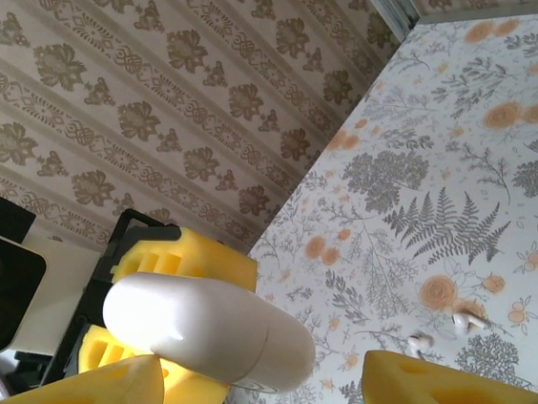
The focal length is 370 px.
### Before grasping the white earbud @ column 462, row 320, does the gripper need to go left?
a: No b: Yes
a

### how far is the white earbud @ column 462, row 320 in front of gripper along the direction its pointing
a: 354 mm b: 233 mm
b

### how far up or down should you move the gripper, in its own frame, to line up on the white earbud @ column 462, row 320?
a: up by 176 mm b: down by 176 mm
b

